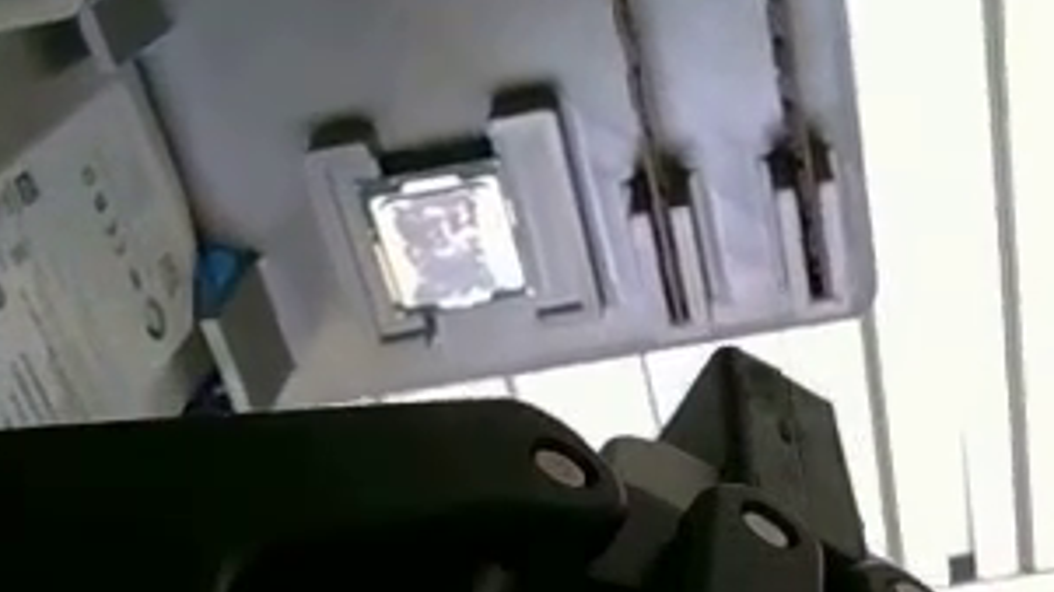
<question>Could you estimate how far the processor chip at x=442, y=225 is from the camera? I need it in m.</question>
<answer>About 0.346 metres.</answer>
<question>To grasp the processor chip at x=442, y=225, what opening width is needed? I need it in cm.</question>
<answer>About 3.5 centimetres.</answer>
